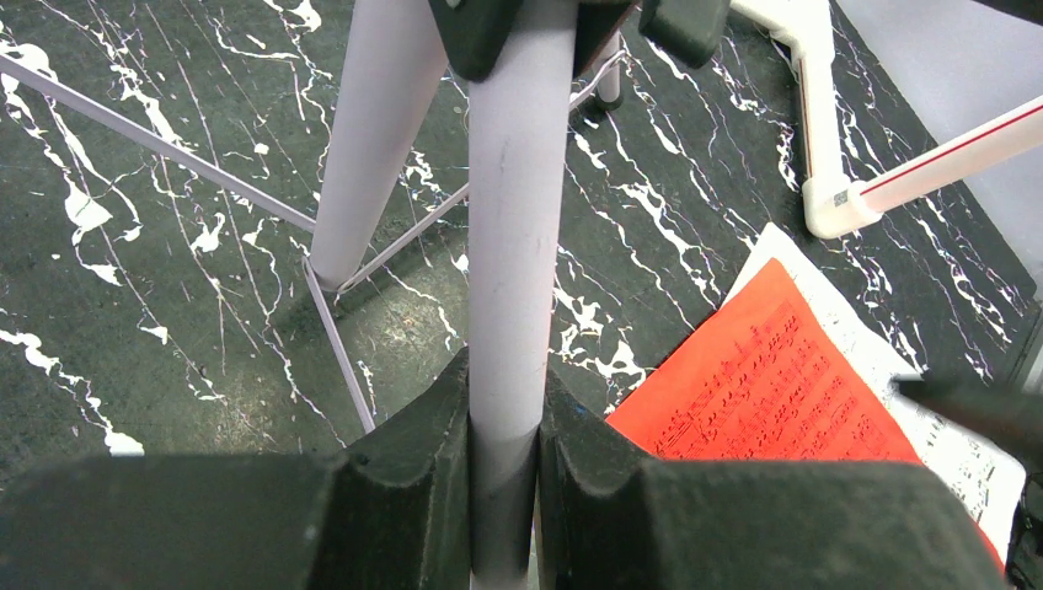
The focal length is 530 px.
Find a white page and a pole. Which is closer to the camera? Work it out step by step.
White page: pixel (979, 472), depth ~ 41.7 cm
Pole: pixel (519, 101), depth ~ 6.4 cm
Depths: 6.4 < 41.7
Closer to the camera: pole
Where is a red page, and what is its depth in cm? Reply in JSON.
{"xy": [758, 393], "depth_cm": 35.3}
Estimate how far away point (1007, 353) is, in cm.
49.7
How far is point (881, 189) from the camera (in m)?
0.368
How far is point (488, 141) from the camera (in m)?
0.067
